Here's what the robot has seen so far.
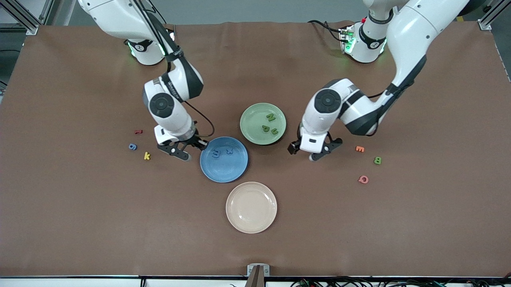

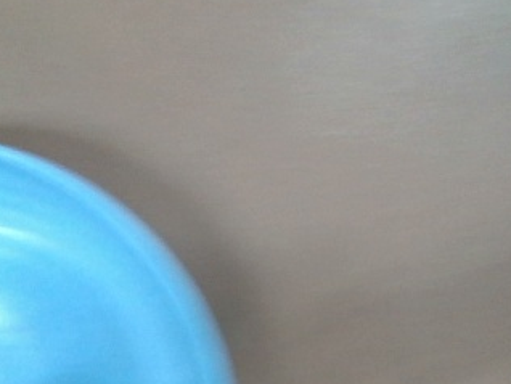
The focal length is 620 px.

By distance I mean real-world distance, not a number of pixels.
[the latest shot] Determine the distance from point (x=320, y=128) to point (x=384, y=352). 8.4 cm
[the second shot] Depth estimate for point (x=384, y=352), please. 22.2 cm
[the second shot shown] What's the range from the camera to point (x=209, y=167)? 22.1 cm
